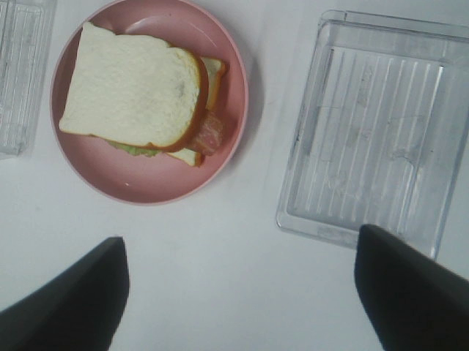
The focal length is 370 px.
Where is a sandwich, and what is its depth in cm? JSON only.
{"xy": [143, 94], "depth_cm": 32.7}
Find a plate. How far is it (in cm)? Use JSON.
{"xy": [141, 179], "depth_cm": 38.3}
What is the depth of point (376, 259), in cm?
10.4
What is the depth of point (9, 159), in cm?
42.1
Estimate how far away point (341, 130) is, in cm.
35.2
